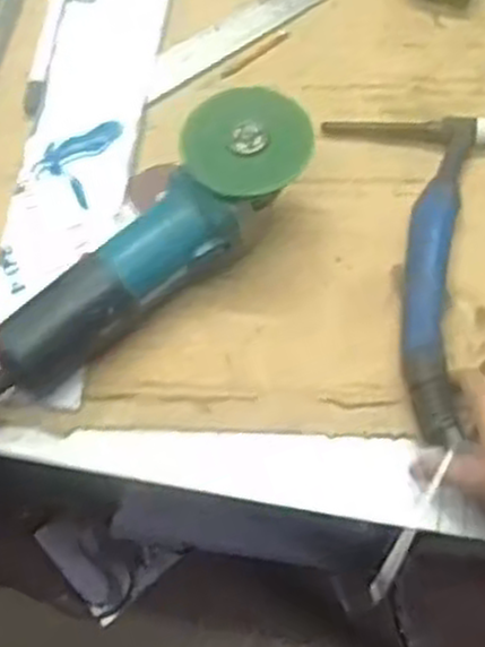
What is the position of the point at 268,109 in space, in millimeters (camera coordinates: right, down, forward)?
(20, -163, 668)

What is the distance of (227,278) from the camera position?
0.72m

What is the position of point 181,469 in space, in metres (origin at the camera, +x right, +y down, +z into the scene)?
(-0.046, 0.112, 0.670)

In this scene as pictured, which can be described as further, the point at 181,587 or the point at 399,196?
the point at 181,587

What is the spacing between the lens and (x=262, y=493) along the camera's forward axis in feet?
2.16

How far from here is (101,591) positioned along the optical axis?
1406 mm

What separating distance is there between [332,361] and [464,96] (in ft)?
0.90

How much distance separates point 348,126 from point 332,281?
155 millimetres

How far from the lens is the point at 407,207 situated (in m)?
0.72

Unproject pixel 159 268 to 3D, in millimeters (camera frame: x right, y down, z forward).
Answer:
(-61, -41, 650)

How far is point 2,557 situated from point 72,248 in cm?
86.3

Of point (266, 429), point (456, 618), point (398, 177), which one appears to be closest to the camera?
point (266, 429)

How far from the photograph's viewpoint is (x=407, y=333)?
66.6 cm

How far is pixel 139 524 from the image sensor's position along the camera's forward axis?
1396mm

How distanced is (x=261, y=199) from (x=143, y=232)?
0.09 meters

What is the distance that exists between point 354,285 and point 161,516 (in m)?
0.80

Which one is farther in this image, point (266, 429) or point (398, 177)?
point (398, 177)

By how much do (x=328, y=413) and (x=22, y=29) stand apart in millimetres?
467

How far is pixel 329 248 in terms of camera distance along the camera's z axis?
715 mm

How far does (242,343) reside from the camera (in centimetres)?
69.4

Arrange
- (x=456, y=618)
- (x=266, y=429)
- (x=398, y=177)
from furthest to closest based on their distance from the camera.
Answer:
1. (x=456, y=618)
2. (x=398, y=177)
3. (x=266, y=429)

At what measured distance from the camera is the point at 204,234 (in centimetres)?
66.0

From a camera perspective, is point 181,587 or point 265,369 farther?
point 181,587
